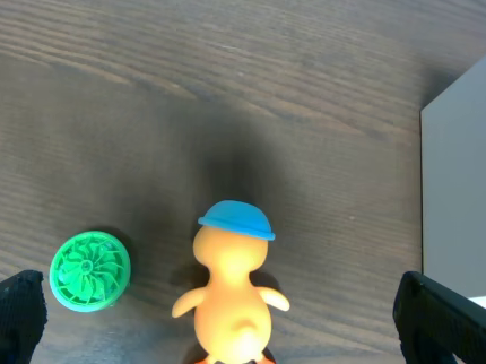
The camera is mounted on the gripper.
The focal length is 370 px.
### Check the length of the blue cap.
roughly 43 mm

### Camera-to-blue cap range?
roughly 247 mm

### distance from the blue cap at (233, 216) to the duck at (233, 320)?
roughly 65 mm

